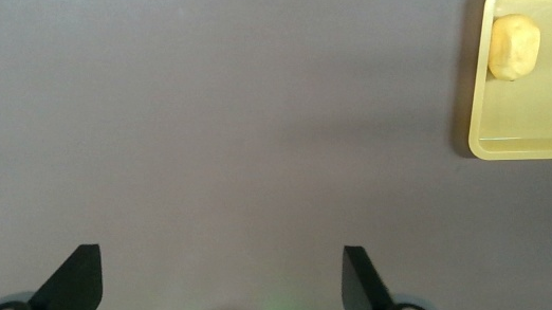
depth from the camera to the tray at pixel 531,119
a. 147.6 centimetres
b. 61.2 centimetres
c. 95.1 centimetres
b
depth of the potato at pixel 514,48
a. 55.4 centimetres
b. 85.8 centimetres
a
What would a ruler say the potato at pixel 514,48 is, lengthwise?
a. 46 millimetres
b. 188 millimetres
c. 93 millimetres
c
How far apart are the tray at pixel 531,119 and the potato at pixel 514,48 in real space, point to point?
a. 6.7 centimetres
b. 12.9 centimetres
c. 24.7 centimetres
b
